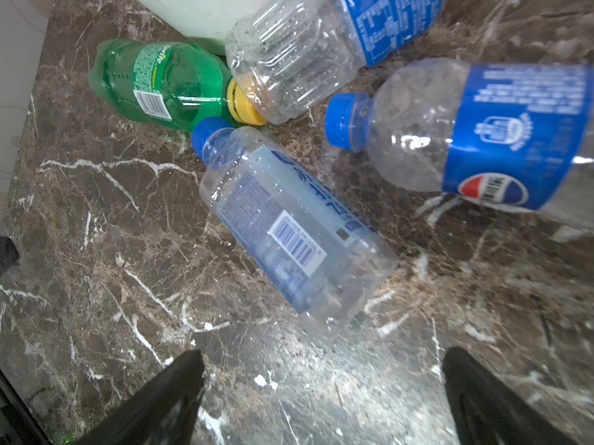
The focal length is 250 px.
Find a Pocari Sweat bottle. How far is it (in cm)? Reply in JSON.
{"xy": [320, 254], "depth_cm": 12.2}
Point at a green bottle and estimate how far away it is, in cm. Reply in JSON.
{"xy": [166, 84], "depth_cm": 17.4}
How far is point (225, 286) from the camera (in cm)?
21.3
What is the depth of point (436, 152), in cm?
11.1
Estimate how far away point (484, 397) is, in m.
0.070
